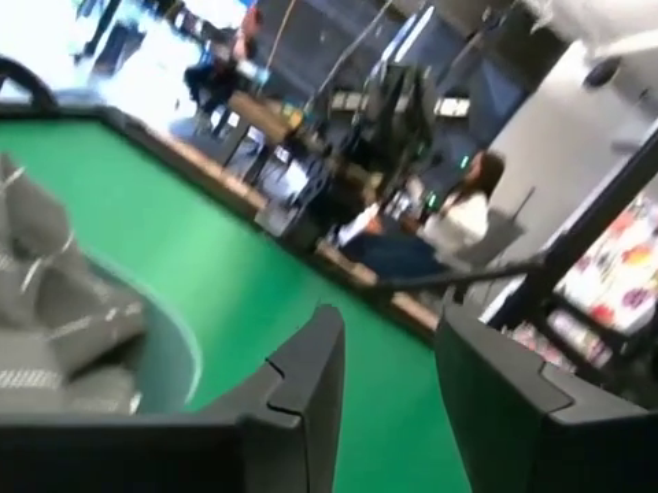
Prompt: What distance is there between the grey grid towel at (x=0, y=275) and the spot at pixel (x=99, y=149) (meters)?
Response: about 0.55 m

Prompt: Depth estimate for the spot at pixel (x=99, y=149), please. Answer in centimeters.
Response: about 64 cm

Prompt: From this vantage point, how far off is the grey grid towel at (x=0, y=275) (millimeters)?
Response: about 151 mm

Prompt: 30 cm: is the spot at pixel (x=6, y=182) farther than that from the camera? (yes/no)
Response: no

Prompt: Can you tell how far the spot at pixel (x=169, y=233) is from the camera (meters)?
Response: about 0.56 m

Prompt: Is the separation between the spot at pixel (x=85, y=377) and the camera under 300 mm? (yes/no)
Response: yes

